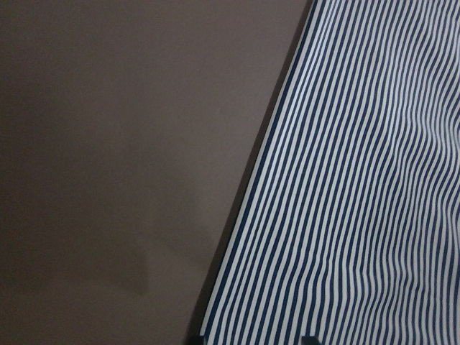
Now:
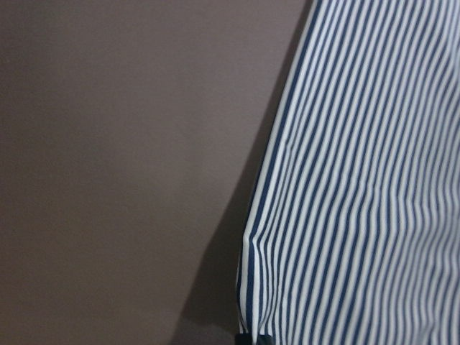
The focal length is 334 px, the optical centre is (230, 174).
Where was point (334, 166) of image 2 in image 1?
[278, 272]
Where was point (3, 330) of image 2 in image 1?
out of view
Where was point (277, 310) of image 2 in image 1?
out of view
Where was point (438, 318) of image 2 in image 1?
out of view
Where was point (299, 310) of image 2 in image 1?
out of view
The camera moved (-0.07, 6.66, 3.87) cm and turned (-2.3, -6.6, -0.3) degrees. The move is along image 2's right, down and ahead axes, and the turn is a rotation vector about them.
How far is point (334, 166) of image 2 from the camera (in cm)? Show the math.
Match in image 1: (278, 272)
Lens distortion: small
Corrected for the turn = (278, 272) rotated by (2.3, 6.6, 0.3) degrees = (317, 260)
Disparity in y = 260 - 166 = 94 px
Pixels from centre = 260 - 174 = 86 px
Depth = (focal length * move down - pixels from centre * move ahead) / disparity = (334 * 6.66 - 86 * 3.87) / 94 = (2224.44 - 332.82) / 94 = 1891.62 / 94 = 20.1 cm
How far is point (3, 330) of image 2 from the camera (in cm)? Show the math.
Match in image 1: out of view, so can't triangulate
Estimated depth ~ 14.6 cm
